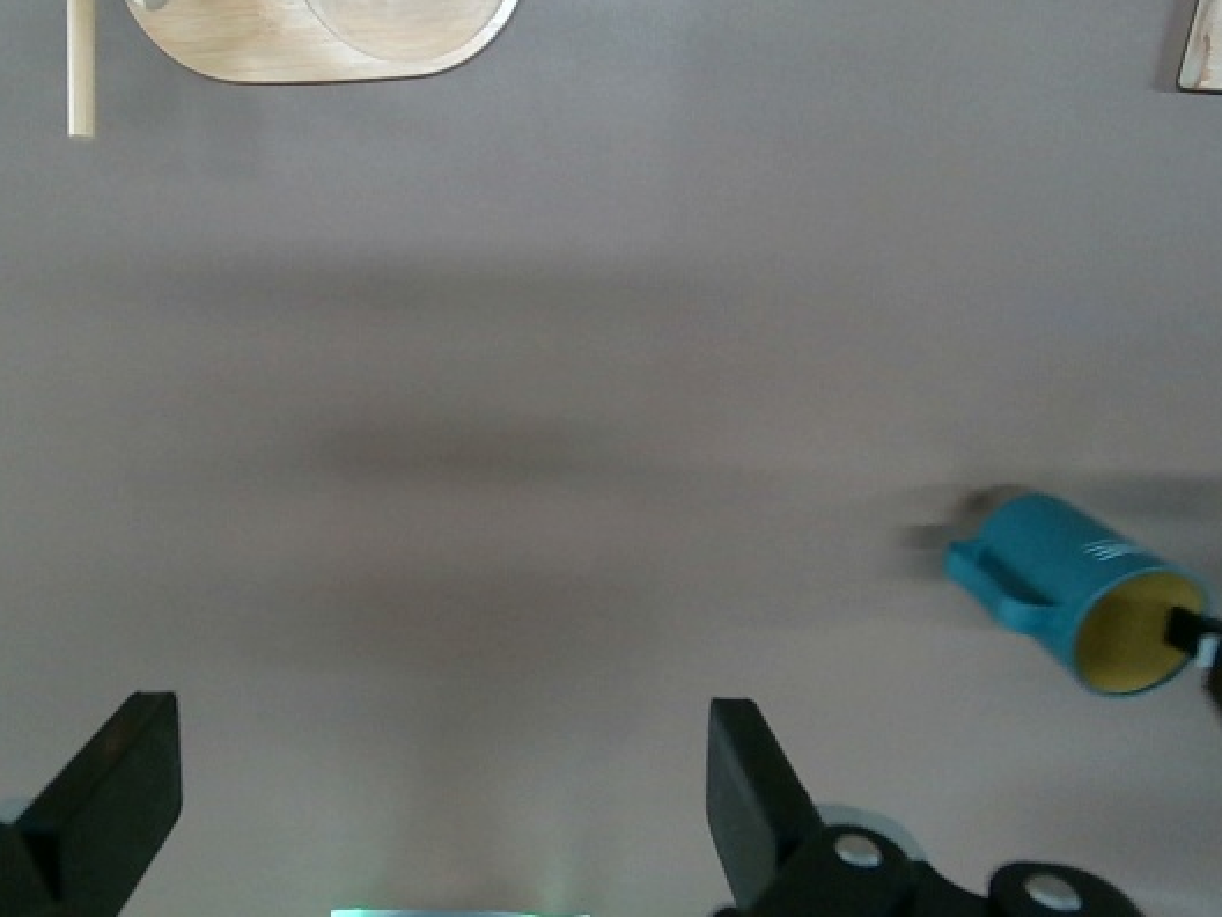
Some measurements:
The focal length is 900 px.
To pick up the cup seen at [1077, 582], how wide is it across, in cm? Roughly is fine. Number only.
7
